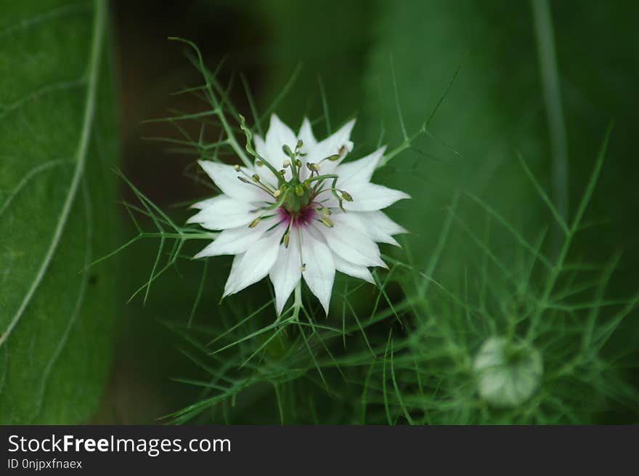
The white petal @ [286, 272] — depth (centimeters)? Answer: about 19.0 cm
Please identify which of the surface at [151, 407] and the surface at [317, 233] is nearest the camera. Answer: the surface at [317, 233]
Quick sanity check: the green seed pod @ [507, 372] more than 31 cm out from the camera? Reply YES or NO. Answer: NO
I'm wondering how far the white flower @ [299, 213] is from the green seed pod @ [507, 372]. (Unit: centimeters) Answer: about 6.1 cm
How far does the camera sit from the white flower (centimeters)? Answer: about 19.6 cm
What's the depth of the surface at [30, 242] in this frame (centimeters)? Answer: about 22.4 cm
